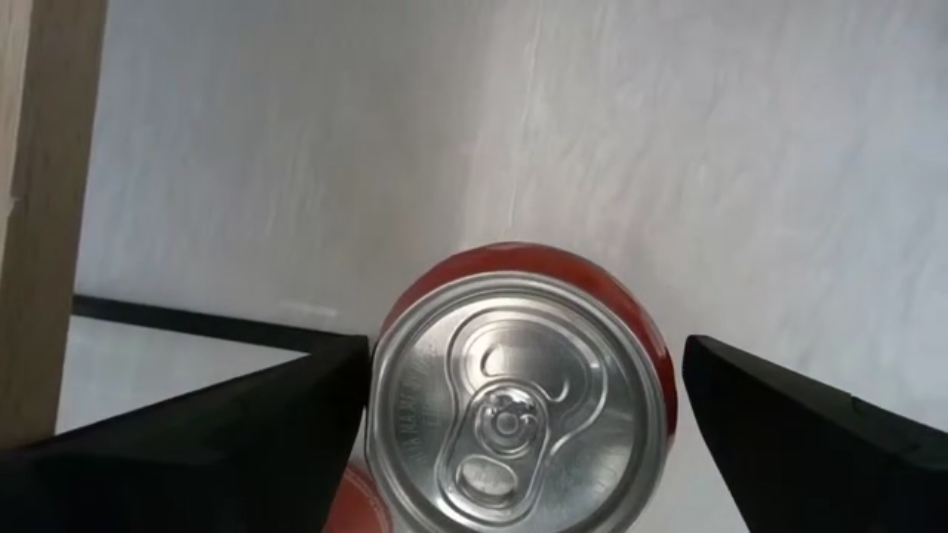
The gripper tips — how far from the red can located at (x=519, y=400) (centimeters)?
approximately 2.1 cm
